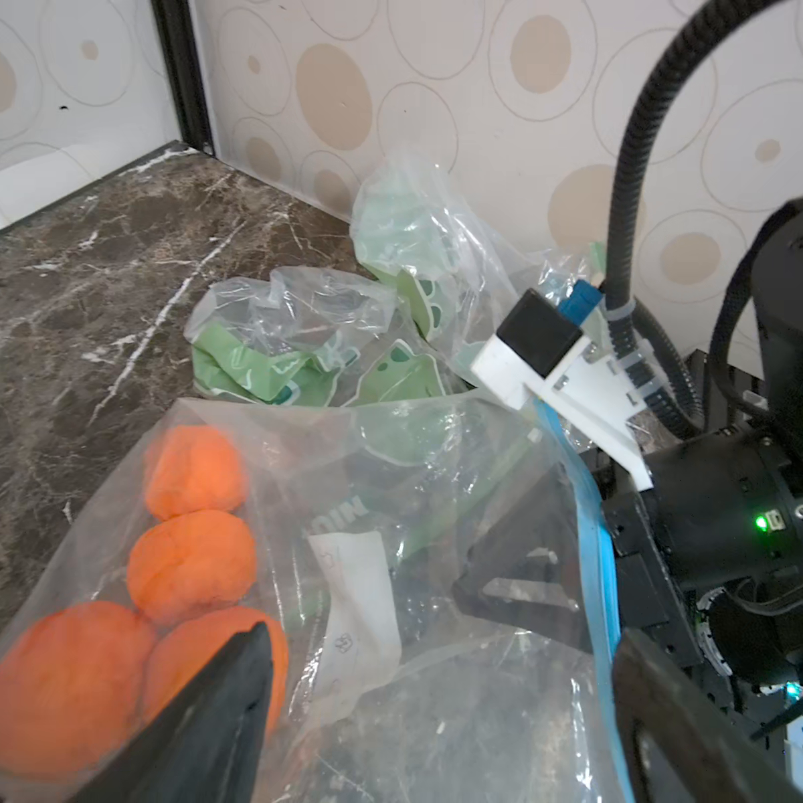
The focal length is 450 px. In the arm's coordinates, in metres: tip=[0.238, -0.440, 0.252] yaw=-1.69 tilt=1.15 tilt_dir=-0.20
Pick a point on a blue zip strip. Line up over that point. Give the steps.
Blue zip strip: at (591, 556)
Going straight down, the gripper lands at: (366, 737)
Gap right in the image ~ 0.071 m
Gap up in the image ~ 0.045 m
Image right, in the arm's axes = (cos(yaw), sin(yaw)) = (cos(-1.69), sin(-1.69)) = (-0.119, -0.993)
Image up, in the arm's axes = (-sin(yaw), cos(yaw)) = (0.993, -0.119)
Move = gap right * image right + gap up * image up = 0.071 * (-0.119, -0.993) + 0.045 * (0.993, -0.119) = (0.036, -0.076) m
Goal = tip + move = (0.238, -0.440) + (0.036, -0.076) = (0.274, -0.516) m
Distance to move = sqrt(0.036**2 + (-0.076)**2) = 0.084 m
Lined up before the move (within 0.02 m)? 0.084 >= 0.02, so no
